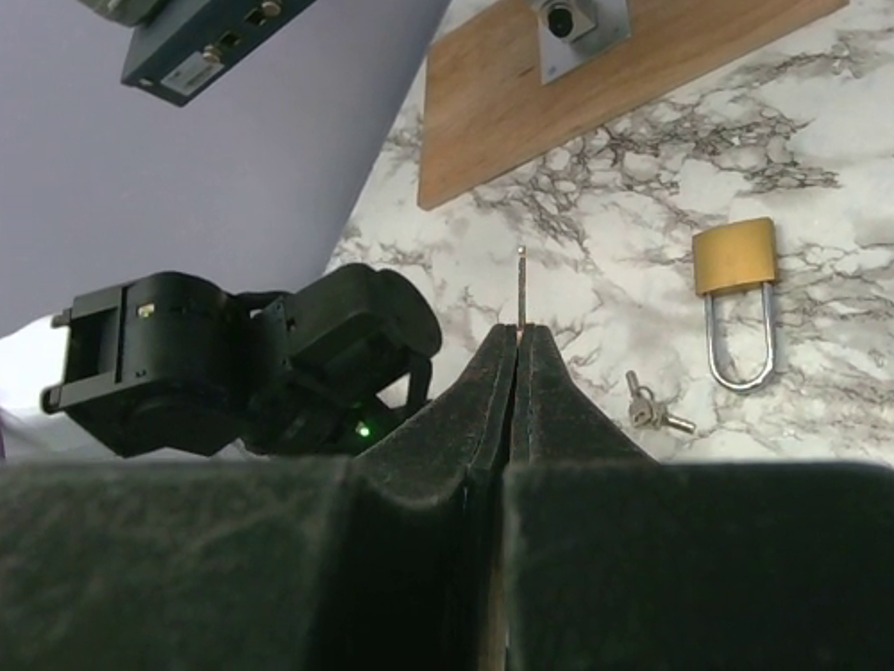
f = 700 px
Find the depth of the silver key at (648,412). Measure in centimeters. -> 48.4 centimeters
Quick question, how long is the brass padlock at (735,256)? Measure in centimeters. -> 11.4 centimeters
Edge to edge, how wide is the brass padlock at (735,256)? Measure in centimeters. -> 4.5 centimeters
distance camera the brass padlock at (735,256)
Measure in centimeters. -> 47.2 centimeters
